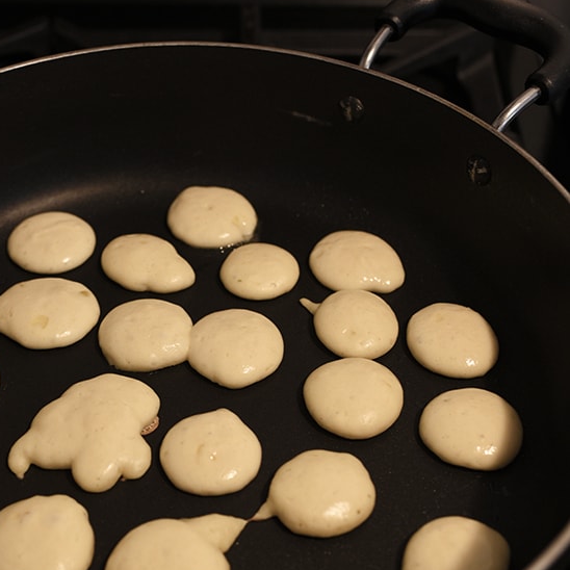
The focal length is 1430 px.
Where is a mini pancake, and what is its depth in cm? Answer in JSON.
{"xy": [92, 433], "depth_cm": 57.8}
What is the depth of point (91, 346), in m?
0.628
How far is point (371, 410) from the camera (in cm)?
58.2
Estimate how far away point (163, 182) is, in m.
0.697
